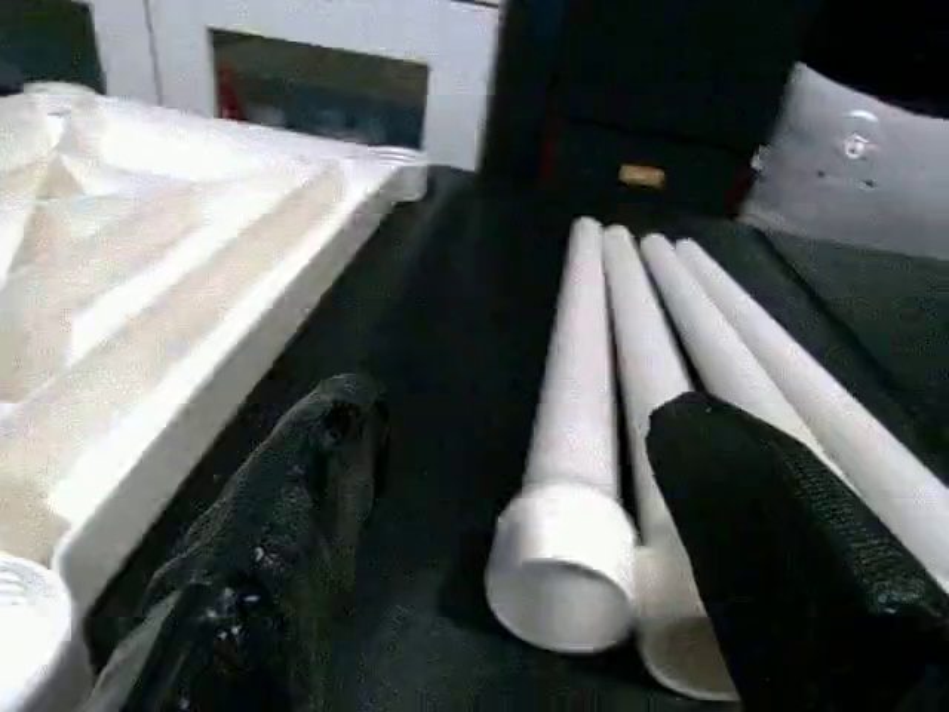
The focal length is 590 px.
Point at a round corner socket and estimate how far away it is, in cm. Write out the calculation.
Position in the image: (558, 577)
Edges: (488, 568), (633, 568)
Span in the image = 633 − 488 = 145 px
Real span ≈ 4.9 cm
Depth = focal length × real span / span in the image = 590 × 4.9 / 145 = 19.9 cm
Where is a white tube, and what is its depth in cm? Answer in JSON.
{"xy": [887, 493], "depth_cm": 23.3}
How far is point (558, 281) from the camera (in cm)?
47.6
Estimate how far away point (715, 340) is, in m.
0.33
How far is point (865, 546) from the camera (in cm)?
6.3
